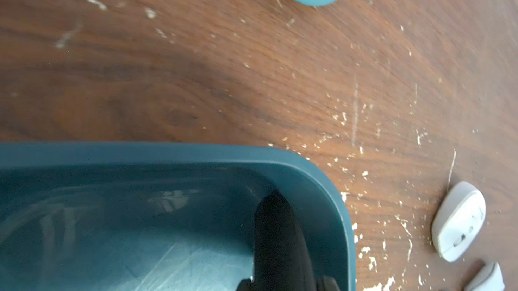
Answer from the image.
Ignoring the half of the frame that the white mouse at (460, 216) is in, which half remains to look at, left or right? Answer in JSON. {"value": "left"}
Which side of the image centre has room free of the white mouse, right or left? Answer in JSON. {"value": "left"}
